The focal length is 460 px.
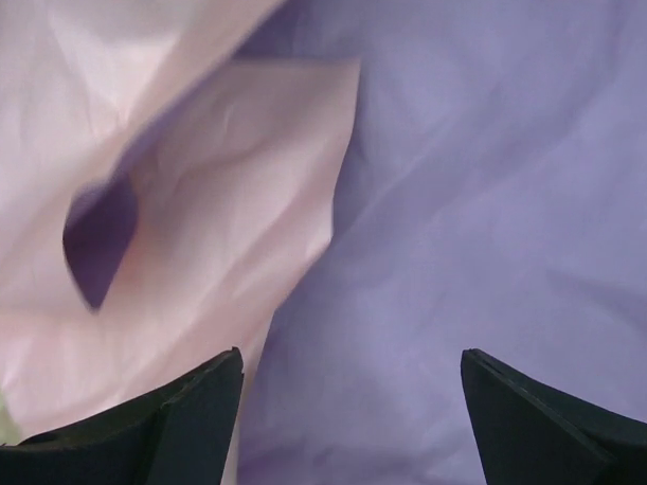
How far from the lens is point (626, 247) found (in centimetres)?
25.2

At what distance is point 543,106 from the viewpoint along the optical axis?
24.1 centimetres

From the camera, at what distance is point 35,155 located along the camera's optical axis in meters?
0.237

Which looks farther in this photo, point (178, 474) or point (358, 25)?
point (358, 25)

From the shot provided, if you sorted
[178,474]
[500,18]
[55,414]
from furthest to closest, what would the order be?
1. [55,414]
2. [500,18]
3. [178,474]

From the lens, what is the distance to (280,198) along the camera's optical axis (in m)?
0.245

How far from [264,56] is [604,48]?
18.1 cm

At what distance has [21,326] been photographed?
0.878 ft

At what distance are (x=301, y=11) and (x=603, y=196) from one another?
193 millimetres

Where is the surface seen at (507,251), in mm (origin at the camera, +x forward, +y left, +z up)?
(255, -105, -5)

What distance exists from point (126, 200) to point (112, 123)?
4.1 cm

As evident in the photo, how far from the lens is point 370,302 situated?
10.34 inches

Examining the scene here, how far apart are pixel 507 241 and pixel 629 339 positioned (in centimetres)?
9.9

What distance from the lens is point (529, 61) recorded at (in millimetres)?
237

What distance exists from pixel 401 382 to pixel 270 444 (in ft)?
0.289

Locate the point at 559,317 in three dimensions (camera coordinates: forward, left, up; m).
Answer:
(0.260, -0.140, -0.044)

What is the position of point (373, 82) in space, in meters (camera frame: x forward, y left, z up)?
(0.241, -0.027, 0.085)

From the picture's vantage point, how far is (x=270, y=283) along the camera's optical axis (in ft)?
0.824

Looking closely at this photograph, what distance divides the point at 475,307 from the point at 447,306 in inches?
0.67

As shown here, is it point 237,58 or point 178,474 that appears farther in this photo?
point 237,58

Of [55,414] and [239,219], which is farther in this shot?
[55,414]

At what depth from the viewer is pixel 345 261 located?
259 mm

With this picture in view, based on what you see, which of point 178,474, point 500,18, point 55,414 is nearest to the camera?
point 178,474
